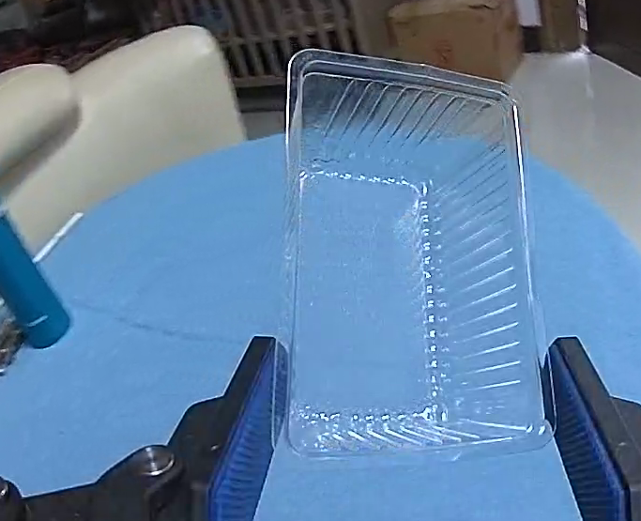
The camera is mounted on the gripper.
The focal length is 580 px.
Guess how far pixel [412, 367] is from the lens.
5.6 in

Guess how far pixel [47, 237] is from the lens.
33.0 in

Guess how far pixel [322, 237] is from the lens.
6.1 in

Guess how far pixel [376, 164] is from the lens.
6.3 in

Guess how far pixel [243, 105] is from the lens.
101.6 in

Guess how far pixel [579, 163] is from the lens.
64.3 in

